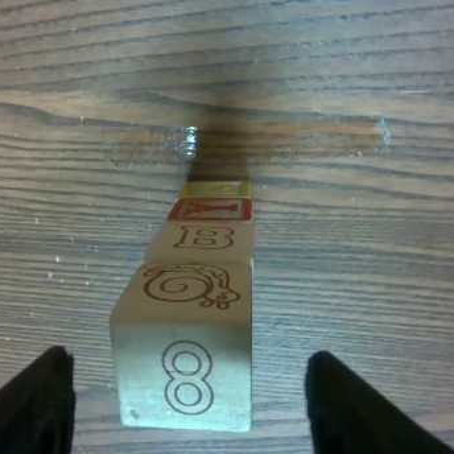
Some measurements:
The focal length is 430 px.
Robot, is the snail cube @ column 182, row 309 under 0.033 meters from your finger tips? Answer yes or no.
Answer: yes
